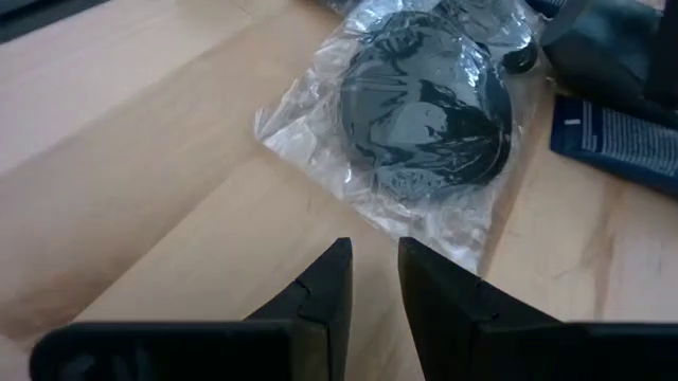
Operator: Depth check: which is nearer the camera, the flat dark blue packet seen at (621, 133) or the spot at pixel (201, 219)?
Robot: That would be the spot at pixel (201, 219).
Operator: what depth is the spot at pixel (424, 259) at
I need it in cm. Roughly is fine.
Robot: I'd say 9 cm.
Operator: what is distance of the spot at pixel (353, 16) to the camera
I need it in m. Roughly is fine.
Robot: It's 0.17 m away.
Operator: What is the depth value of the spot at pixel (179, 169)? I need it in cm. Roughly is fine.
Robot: Around 11 cm.
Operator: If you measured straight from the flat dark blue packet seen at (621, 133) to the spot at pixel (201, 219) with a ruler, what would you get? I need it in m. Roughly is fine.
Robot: Roughly 0.20 m in a straight line.
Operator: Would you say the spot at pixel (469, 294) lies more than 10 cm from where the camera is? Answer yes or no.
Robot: no
